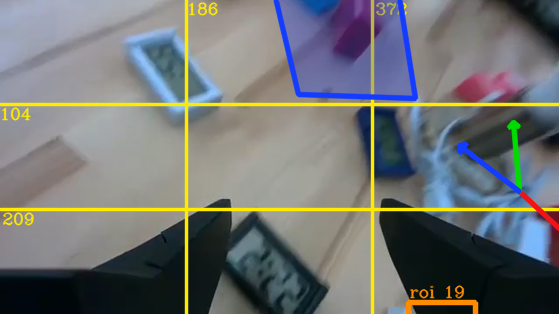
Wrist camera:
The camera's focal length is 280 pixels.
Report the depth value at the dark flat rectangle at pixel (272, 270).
0.156 meters
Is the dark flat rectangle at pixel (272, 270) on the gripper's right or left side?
left
